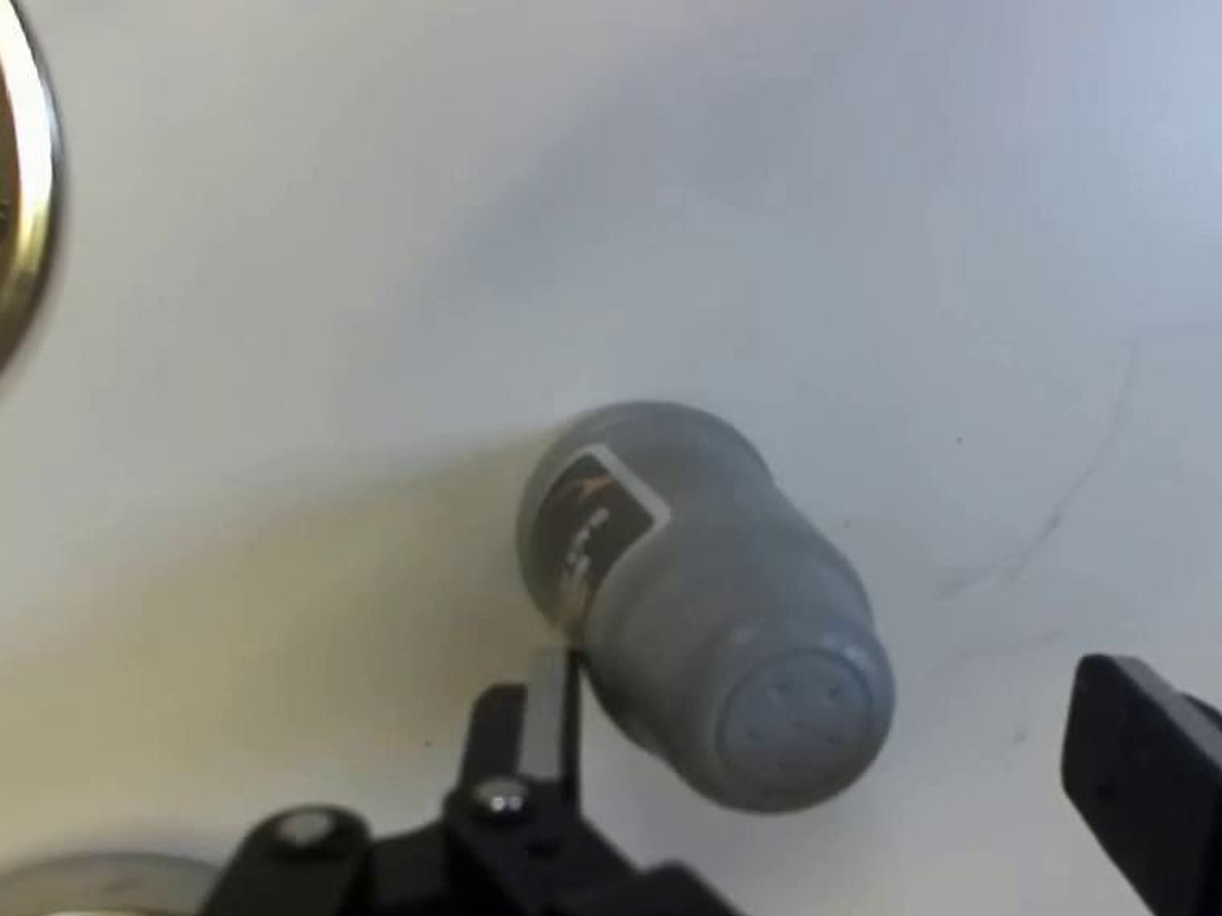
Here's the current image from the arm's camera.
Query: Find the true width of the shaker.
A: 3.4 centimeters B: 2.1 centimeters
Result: A: 3.4 centimeters
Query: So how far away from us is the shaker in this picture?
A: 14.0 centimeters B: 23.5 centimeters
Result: A: 14.0 centimeters
